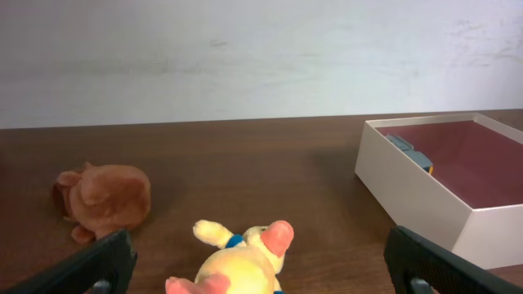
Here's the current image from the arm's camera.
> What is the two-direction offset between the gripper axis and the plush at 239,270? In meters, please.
0.017 m left, 0.103 m down
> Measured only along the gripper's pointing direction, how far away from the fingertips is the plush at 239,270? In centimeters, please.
Roughly 7.0 cm
